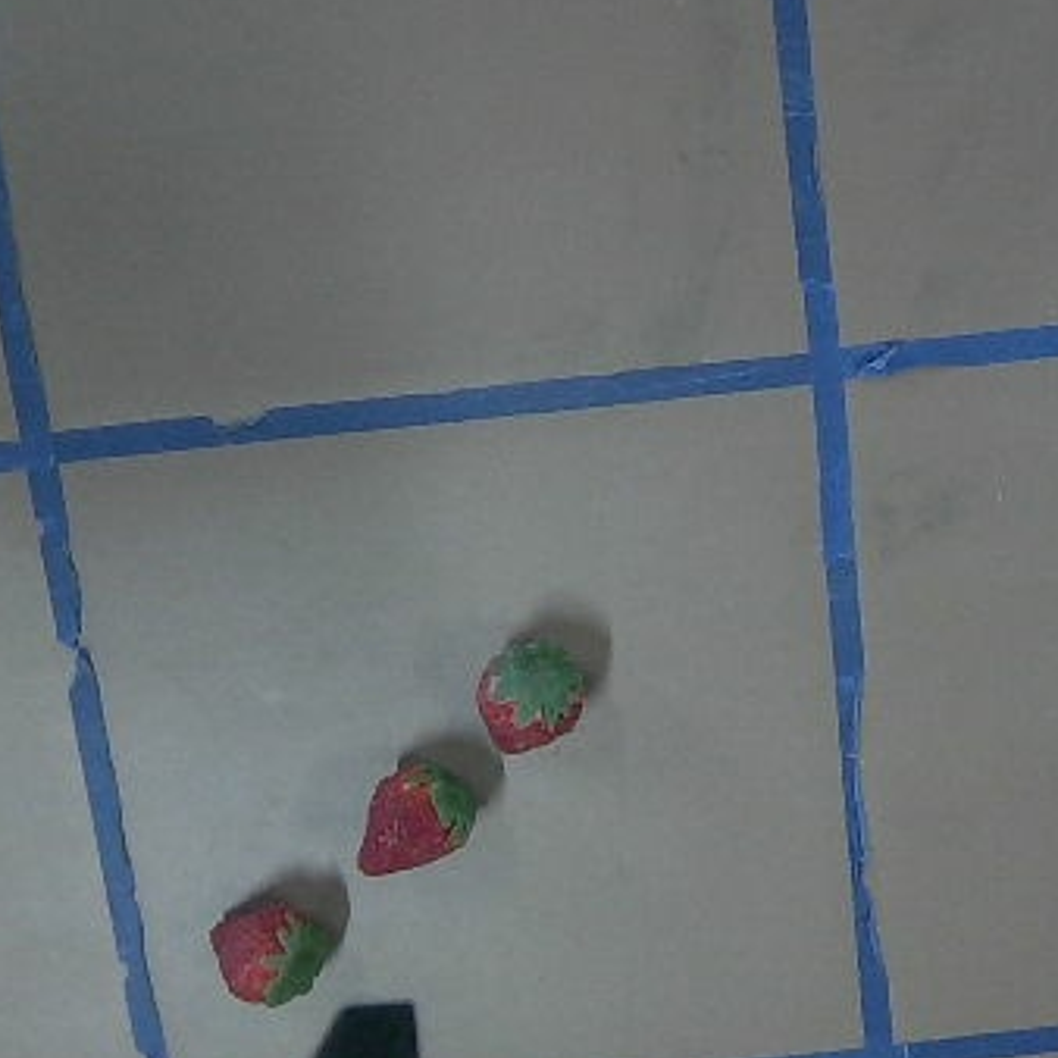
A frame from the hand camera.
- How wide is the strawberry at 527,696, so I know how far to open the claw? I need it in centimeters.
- 3.1 cm.
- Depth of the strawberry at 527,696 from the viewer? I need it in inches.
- 17.6 in.
